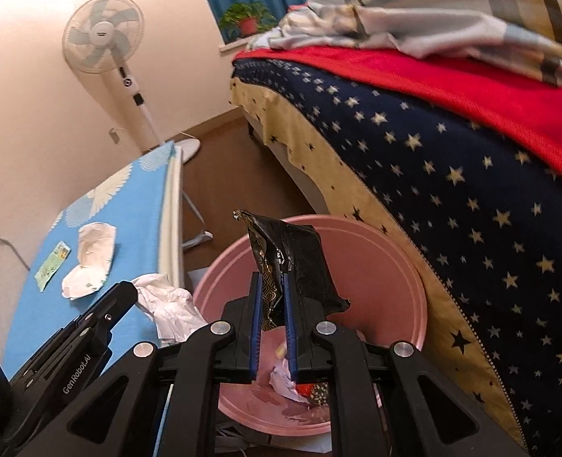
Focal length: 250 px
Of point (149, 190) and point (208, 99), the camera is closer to point (149, 190).
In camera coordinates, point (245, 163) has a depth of one thousand one hundred twenty-three millimetres.
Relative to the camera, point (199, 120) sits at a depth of one thousand four hundred seventy-four millimetres.
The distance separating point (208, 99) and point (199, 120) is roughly one hundred fifty-five millimetres.
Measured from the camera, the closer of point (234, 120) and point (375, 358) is point (375, 358).
